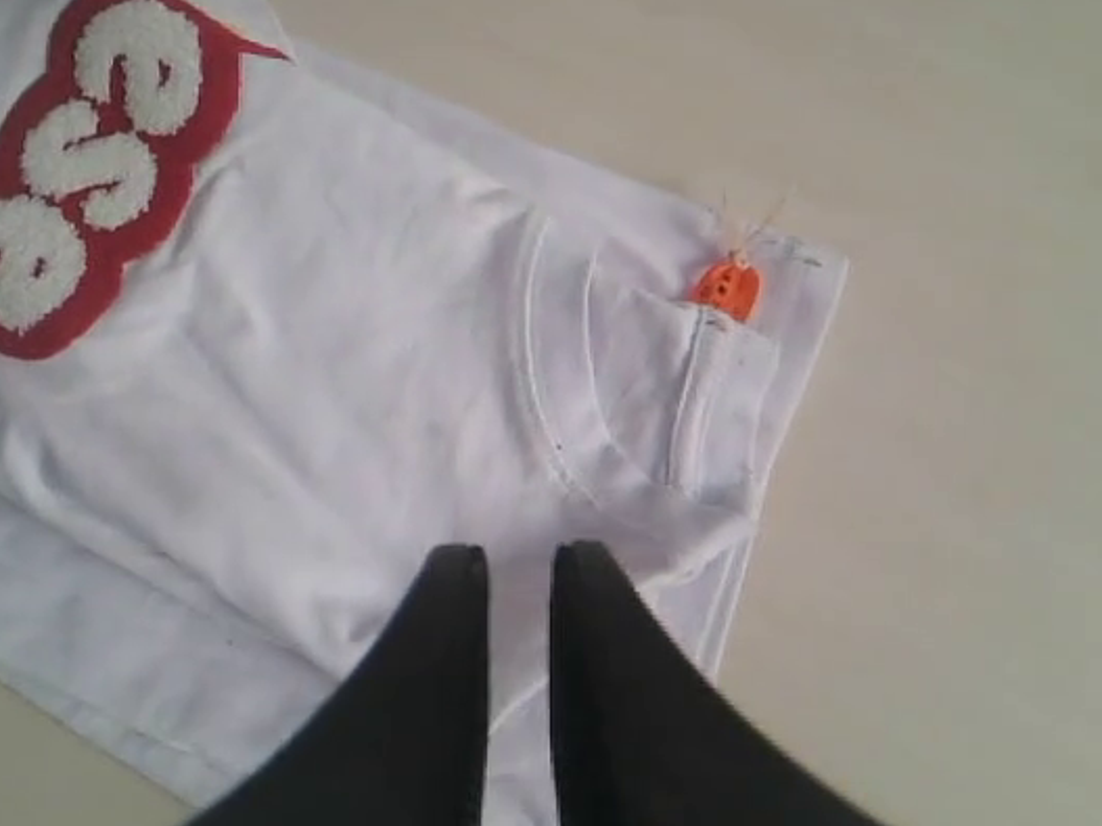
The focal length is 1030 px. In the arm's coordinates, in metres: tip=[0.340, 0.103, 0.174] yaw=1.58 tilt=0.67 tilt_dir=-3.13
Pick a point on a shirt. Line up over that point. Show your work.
Shirt: at (373, 354)
Going straight down, the gripper lands at: (506, 653)
Error right in the image ~ -0.042 m
Error up in the image ~ 0.088 m
Image right, in the arm's axes = (cos(yaw), sin(yaw)) = (cos(1.58), sin(1.58)) = (-0.009, 1.000)
Image up, in the arm's axes = (-sin(yaw), cos(yaw)) = (-1.000, -0.009)
Move = error right * image right + error up * image up = -0.042 * (-0.009, 1.000) + 0.088 * (-1.000, -0.009) = (-0.088, -0.043) m
New position = tip + move = (0.340, 0.103) + (-0.088, -0.043) = (0.252, 0.060) m
Distance to move = sqrt((-0.088)**2 + (-0.043)**2) = 0.098 m
Already lined up (within 0.02 m)? 0.098 >= 0.02, so no
